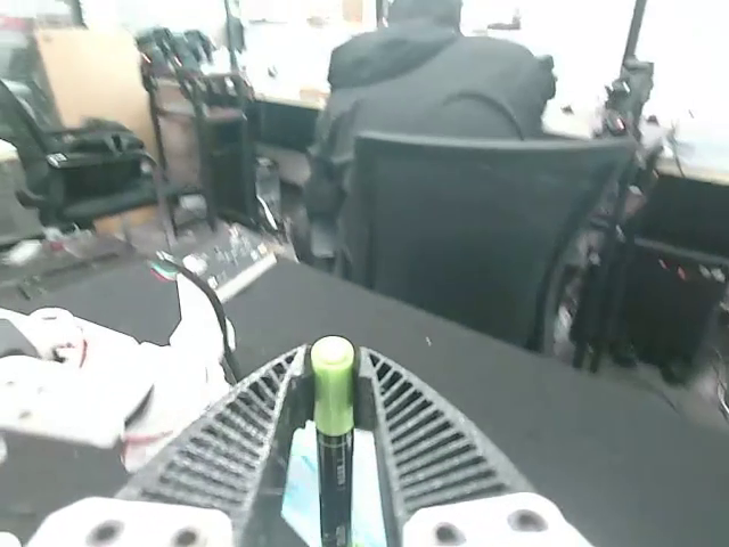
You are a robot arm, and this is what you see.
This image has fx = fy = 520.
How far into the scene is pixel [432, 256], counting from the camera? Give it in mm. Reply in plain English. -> Pixel [432, 256] appears at a camera distance of 826 mm.
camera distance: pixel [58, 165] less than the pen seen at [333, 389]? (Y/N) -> N.
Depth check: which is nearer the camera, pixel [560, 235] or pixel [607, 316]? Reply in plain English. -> Of pixel [560, 235] and pixel [607, 316], the lower depth value goes to pixel [560, 235].
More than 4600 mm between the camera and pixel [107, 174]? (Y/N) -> N.
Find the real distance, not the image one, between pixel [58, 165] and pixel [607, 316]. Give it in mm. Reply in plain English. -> From pixel [58, 165] to pixel [607, 316] it is 1903 mm.
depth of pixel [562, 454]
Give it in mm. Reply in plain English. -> Measured from the camera, pixel [562, 454] is 451 mm away.
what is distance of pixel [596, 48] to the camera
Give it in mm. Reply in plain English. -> The distance from the camera to pixel [596, 48] is 1757 mm.
